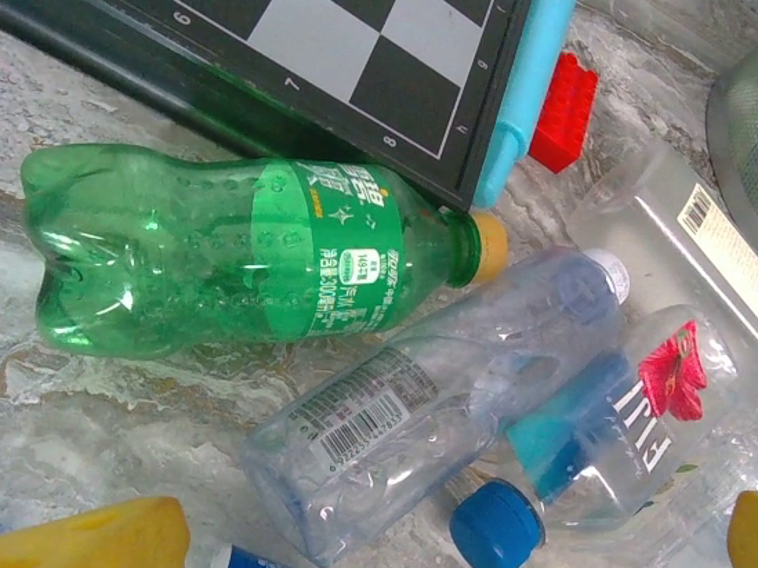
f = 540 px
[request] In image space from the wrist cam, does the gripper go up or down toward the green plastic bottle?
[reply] Up.
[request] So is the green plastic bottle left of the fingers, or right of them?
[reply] Left.
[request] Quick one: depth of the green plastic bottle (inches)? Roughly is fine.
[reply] ~6 inches.
